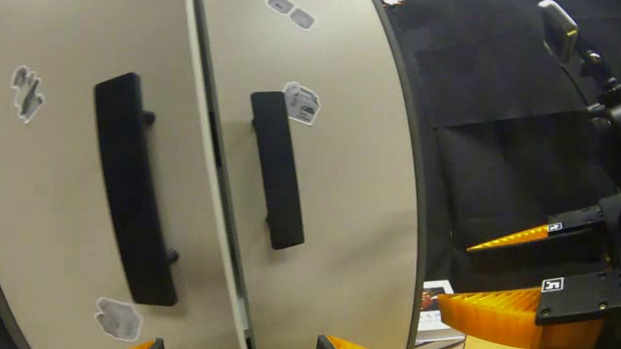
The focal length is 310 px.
- What is the direct line distance between the surface at x=480, y=62 and the surface at x=443, y=164?
- 27.4 centimetres
- Can you estimate how far the surface at x=438, y=85 is from the surface at x=430, y=333?
- 52.2 centimetres
- Is it the case that the surface at x=423, y=336 is closer to the camera than the surface at x=458, y=157? Yes or no?
- yes
- depth of the surface at x=443, y=164
- 64.3 centimetres
- I'd like to know which is nearer the camera: the surface at x=480, y=62 or the surface at x=430, y=333.
- the surface at x=430, y=333
